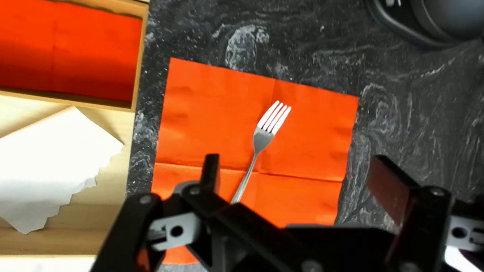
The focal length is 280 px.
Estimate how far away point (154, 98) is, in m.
0.312
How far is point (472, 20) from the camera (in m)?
0.314
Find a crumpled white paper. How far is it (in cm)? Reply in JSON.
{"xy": [49, 163], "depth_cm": 42.0}
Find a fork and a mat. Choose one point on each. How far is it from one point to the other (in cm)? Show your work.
Fork: at (262, 141), depth ≈ 34.8 cm
Mat: at (208, 113), depth ≈ 32.9 cm
Offset across the image ≈ 7.3 cm
Depth offset = 34.8 − 32.9 = 1.9 cm
Straight-line distance = √(offset across the image² + depth offset²) = √(7.3² + 1.9²) = 7.5 cm
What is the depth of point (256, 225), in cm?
8.8
